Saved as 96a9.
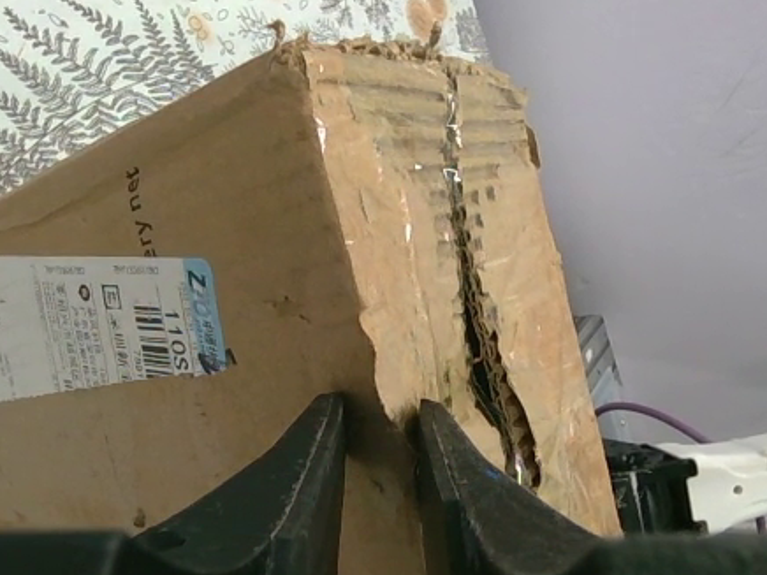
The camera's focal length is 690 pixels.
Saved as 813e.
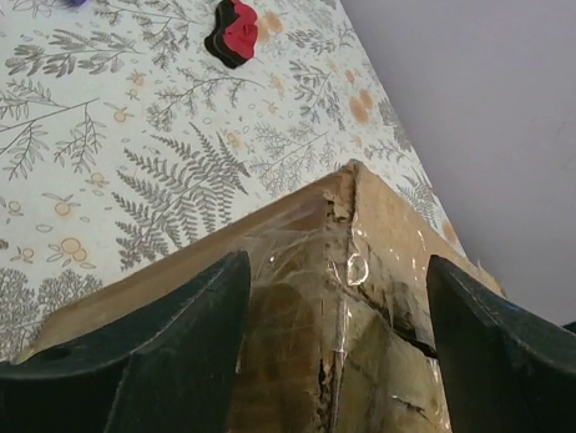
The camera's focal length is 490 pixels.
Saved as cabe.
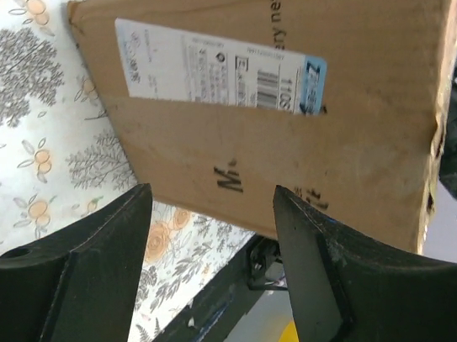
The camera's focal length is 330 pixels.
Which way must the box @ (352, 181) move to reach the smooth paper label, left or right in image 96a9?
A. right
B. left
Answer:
B
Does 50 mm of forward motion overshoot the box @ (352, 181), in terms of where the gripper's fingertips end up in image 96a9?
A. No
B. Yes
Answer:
B
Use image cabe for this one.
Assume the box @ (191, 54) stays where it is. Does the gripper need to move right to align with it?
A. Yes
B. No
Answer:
B
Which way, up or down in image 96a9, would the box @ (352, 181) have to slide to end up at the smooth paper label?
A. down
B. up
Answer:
A
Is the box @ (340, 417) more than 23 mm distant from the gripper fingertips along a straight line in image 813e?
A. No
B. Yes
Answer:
B
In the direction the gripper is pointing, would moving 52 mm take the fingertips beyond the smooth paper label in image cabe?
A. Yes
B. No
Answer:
B
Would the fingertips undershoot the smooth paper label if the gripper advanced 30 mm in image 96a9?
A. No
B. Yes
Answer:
B
